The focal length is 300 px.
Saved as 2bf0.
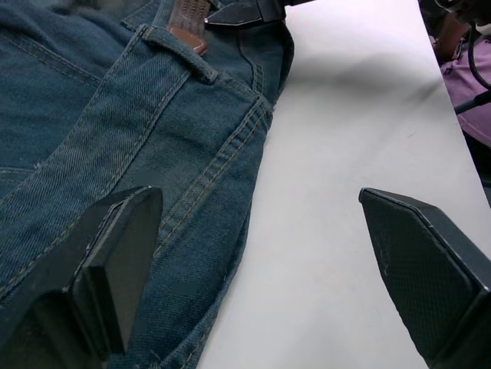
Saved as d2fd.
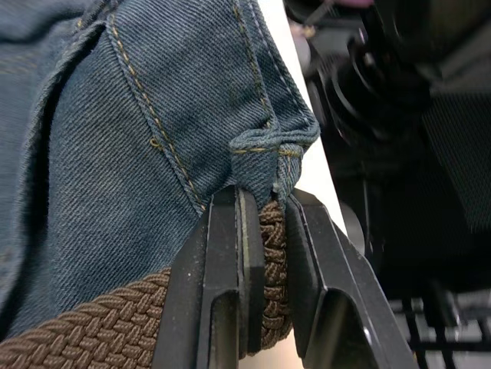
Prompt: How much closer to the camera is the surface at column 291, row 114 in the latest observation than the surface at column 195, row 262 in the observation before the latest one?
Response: 6 centimeters.

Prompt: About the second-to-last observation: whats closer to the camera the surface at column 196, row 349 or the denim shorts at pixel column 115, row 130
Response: The surface at column 196, row 349.

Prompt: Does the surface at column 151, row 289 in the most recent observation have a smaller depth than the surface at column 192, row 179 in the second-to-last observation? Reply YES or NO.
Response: YES.

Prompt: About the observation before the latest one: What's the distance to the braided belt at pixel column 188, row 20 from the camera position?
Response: 23 centimeters.

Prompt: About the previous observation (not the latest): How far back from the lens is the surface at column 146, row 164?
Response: 17 centimeters.

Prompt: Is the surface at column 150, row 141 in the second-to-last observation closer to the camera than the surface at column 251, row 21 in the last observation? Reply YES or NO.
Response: NO.

